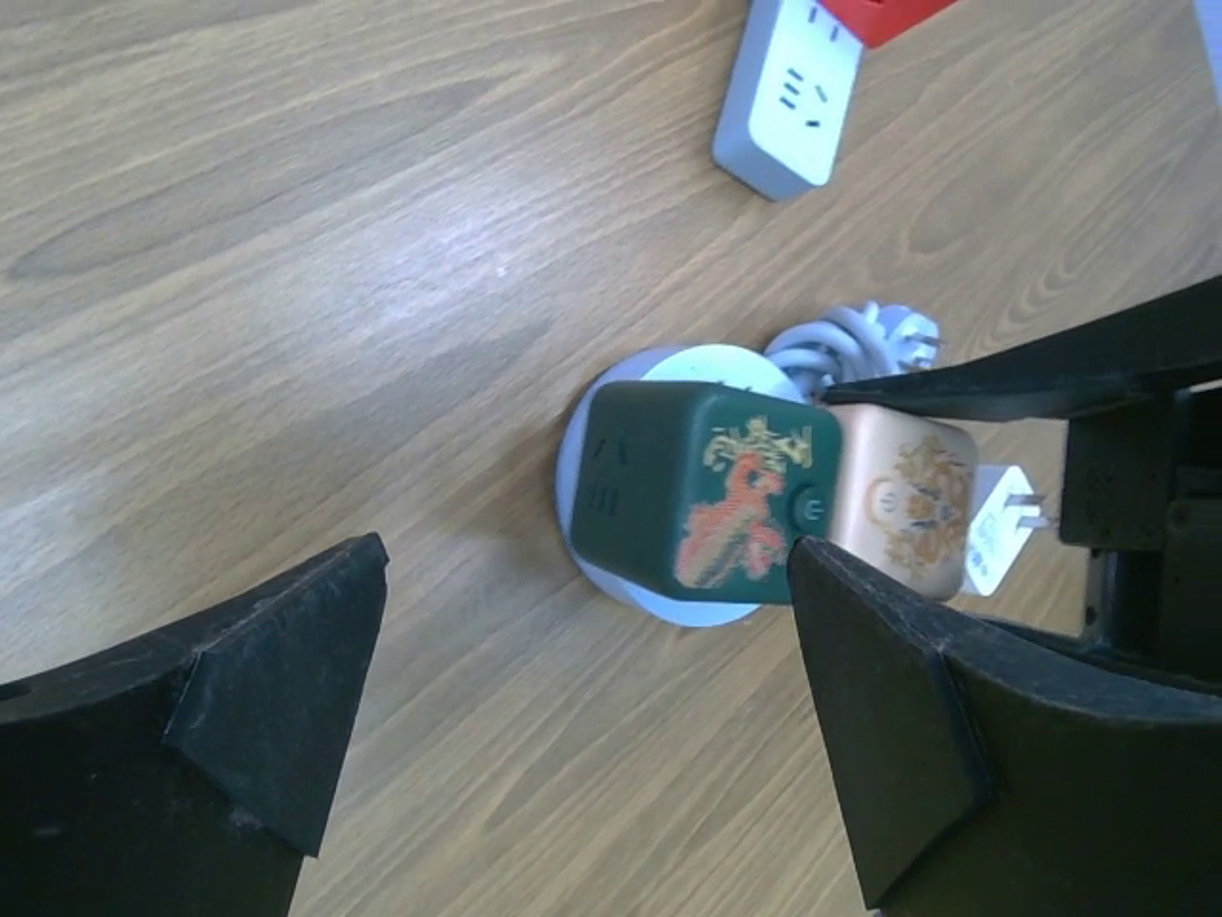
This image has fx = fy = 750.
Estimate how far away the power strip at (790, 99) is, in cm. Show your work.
Real span: about 5.0 cm
Endpoints: (729, 83), (847, 115)
Span in pixels = sqrt((847 - 729)^2 + (115 - 83)^2) = 122 px
Distance from the camera = focal length * real span / span in pixels = 750 * 5.0 / 122 = 30.7 cm
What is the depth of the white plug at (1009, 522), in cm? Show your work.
Real span: about 5.0 cm
Endpoints: (1001, 583), (1018, 466)
Span in pixels = sqrt((1018 - 1001)^2 + (583 - 466)^2) = 118 px
Distance from the camera = focal length * real span / span in pixels = 750 * 5.0 / 118 = 31.8 cm
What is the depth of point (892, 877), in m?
0.099
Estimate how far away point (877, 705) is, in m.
0.104
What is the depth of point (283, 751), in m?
0.106
